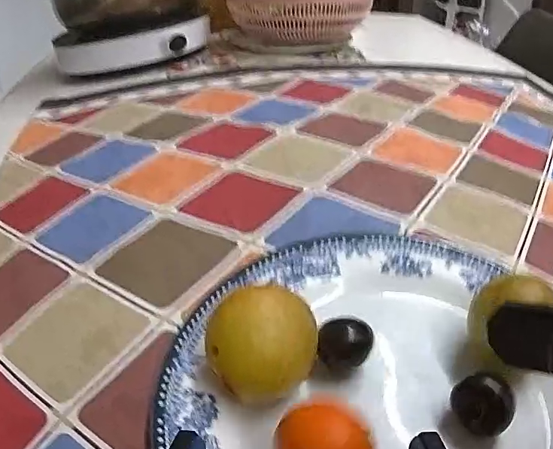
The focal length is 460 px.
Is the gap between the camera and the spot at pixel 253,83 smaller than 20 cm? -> no
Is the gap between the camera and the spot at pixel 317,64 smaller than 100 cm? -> yes
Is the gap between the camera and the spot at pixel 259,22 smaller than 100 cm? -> yes
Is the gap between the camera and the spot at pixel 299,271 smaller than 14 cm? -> no
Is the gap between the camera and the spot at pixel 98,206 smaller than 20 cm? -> no
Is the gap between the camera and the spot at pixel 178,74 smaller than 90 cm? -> yes
